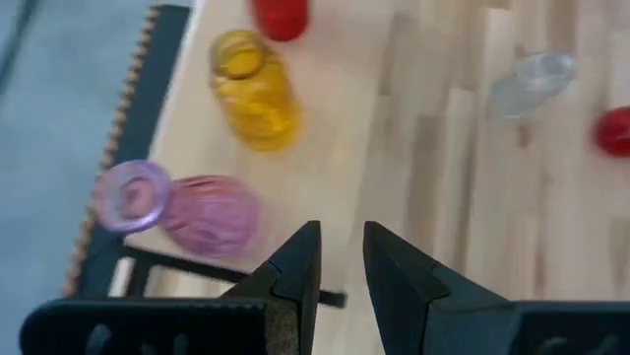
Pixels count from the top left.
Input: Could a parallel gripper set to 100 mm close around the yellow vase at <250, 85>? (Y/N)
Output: Y
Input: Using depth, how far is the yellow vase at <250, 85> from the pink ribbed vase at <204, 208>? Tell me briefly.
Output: ~97 mm
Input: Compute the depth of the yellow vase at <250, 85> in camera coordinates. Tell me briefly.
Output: The depth is 211 mm.
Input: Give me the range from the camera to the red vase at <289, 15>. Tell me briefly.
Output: 290 mm.
